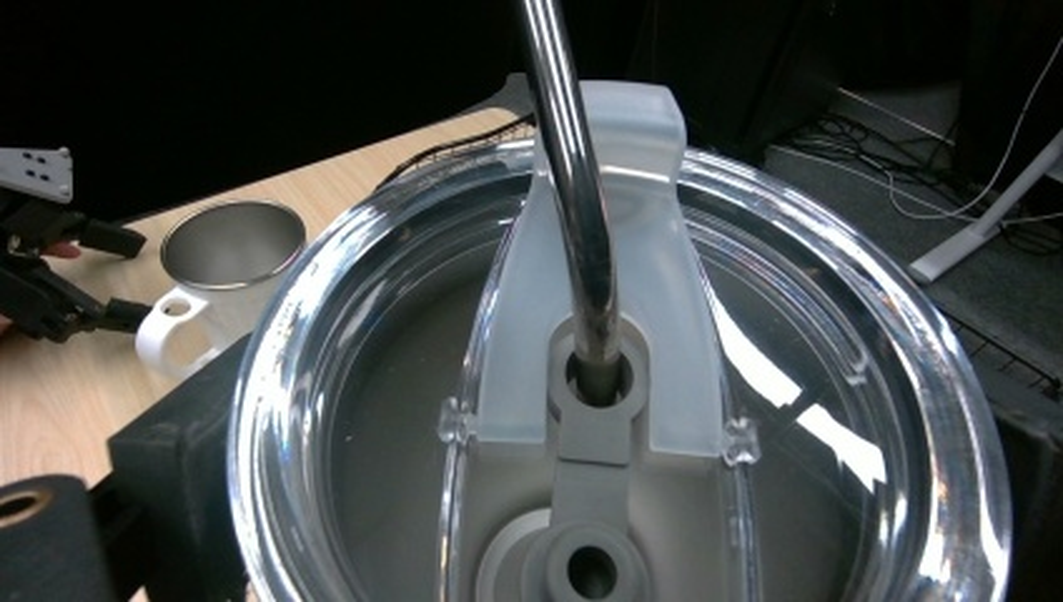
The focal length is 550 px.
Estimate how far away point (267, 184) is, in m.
0.550
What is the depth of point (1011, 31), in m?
1.559
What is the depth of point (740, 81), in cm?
157.8
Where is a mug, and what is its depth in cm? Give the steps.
Position in the image: (231, 249)
Endpoints: (157, 367), (258, 202)
Size in pixels = √((258 − 157)² + (367 − 202)²) = 193 px
Real size ≈ 12.6 cm
Distance = focal length × real size / size in pixels = 550 × 12.6 / 193 = 35.9 cm
